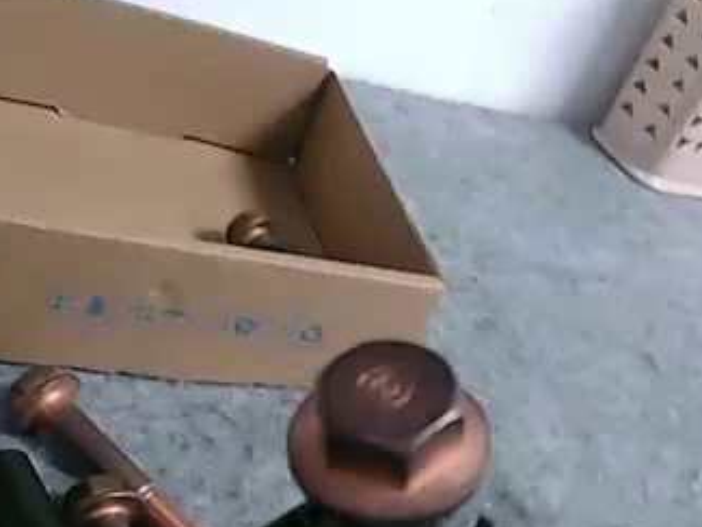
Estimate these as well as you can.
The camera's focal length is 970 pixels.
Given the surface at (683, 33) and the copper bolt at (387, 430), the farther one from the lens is the surface at (683, 33).
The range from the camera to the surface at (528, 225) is 0.468 m.
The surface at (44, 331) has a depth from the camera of 0.269 m.
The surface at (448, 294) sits 0.389 m from the camera.
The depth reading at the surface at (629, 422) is 0.365 m.
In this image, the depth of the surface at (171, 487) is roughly 0.259 m.
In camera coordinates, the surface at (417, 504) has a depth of 0.102 m.
